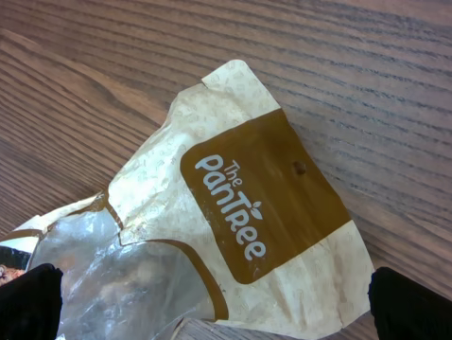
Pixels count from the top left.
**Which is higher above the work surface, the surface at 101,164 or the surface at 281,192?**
the surface at 281,192

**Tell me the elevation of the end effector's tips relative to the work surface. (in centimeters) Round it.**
9 centimetres

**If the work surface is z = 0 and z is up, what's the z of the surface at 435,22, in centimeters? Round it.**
0 centimetres

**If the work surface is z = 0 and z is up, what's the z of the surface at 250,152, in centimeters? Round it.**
3 centimetres

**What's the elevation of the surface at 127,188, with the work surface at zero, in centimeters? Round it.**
3 centimetres

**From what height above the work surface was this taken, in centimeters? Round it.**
18 centimetres

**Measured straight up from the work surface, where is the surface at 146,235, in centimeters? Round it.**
4 centimetres

